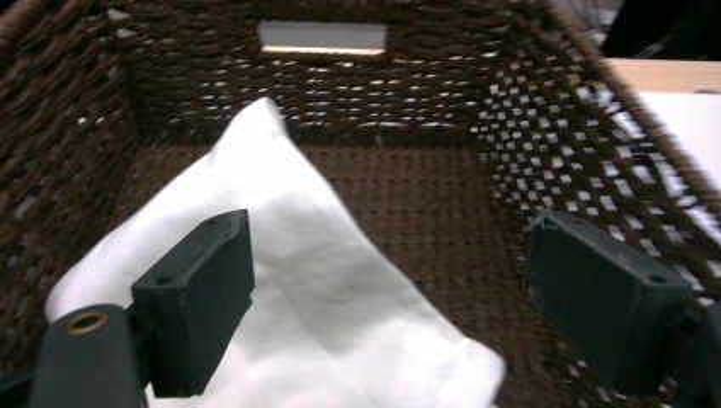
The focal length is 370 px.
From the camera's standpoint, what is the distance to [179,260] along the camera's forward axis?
0.074m

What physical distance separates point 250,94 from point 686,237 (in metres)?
0.251

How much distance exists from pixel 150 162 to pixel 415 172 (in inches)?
7.43

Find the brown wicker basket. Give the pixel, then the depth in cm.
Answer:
(545,145), 20.6 cm

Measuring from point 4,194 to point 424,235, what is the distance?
207mm

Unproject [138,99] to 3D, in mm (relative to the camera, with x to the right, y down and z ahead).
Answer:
(-151, -72, 250)

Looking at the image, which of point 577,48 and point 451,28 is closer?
point 577,48

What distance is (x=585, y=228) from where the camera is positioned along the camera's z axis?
0.086 m

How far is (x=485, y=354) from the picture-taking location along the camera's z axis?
166 mm

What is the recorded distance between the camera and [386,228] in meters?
0.240

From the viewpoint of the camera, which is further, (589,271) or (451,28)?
(451,28)

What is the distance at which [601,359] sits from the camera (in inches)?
2.91

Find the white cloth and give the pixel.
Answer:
(289, 288)

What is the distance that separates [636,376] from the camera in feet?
0.226

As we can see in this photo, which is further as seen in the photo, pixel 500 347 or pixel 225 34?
pixel 225 34

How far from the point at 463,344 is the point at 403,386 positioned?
33mm

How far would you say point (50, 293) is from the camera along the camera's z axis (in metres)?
0.166

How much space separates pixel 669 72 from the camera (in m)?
0.450

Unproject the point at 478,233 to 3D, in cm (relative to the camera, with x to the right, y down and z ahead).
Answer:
(7.8, 1.9, 24.3)
